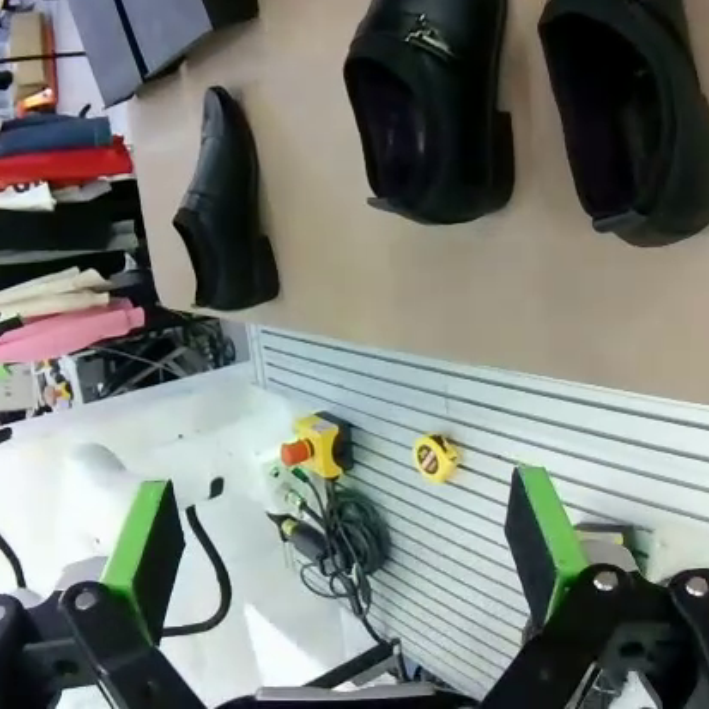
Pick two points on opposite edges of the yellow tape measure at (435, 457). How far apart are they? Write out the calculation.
Physical size ≈ 6.2 cm
Endpoints: (418, 440), (452, 474)
Apparent size = √((452 − 418)² + (474 − 440)²) = 48 px
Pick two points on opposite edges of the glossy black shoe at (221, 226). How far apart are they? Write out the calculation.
Physical size ≈ 23.1 cm
Endpoints: (203, 123), (237, 310)
Apparent size = √((237 − 203)² + (310 − 123)²) = 190 px
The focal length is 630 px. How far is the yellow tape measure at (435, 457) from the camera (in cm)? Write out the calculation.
Depth = focal length × physical size / apparent size = 630 × 6.2 / 48 = 81.4 cm
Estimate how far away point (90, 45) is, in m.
0.89
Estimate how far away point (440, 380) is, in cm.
75.4
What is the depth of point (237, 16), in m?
0.64
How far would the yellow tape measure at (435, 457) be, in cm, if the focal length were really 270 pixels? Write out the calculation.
Depth = focal length × physical size / apparent size = 270 × 6.2 / 48 = 34.9 cm
